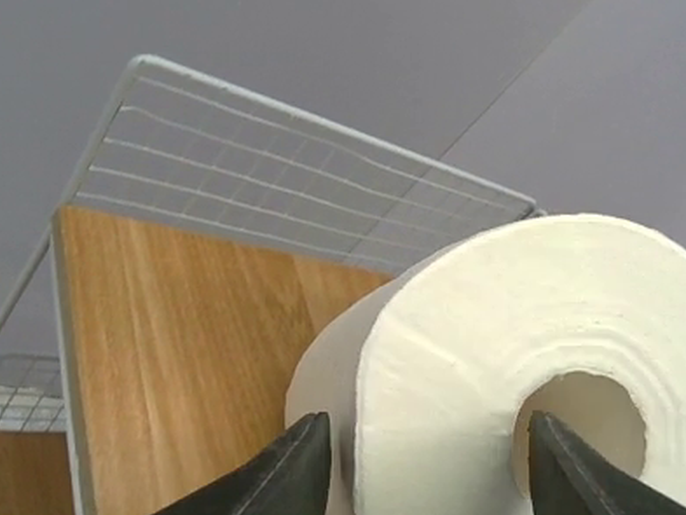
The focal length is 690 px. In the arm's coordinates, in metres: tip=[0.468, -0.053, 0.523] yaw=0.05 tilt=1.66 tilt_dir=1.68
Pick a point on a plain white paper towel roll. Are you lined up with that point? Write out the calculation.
Plain white paper towel roll: at (583, 318)
Spot straight below the gripper: (429, 427)
Gap right in the image ≈ 0.018 m
Gap up in the image ≈ 0.020 m
Image right, in the arm's axes = (cos(yaw), sin(yaw)) = (cos(0.05), sin(0.05)) = (0.999, 0.050)
Image up, in the arm's axes = (-sin(yaw), cos(yaw)) = (-0.050, 0.999)
Move = gap right × image right + gap up × image up = 0.018 × (0.999, 0.050) + 0.020 × (-0.050, 0.999) = (0.017, 0.021) m
Goal = tip + move = (0.468, -0.053) + (0.017, 0.021) = (0.485, -0.032) m
Length of the move = √(0.017² + 0.021²) = 0.027 m
Lined up (within 0.02 m)? 0.027 ≥ 0.02, so no
